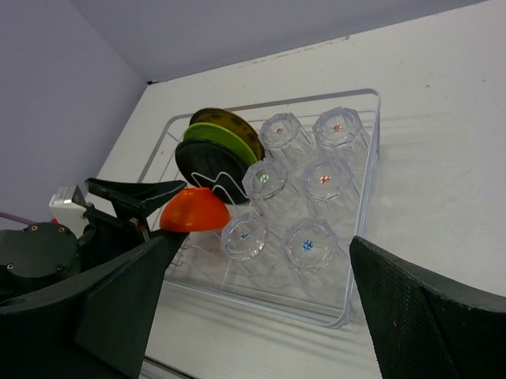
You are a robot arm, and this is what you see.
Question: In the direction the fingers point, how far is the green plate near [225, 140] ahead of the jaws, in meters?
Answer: Around 0.282m

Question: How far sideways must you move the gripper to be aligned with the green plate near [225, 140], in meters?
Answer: 0.050m left

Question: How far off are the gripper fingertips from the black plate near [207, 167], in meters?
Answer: Around 0.376m

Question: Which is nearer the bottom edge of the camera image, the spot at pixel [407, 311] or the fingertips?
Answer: The spot at pixel [407, 311]

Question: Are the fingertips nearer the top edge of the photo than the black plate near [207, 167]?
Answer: No

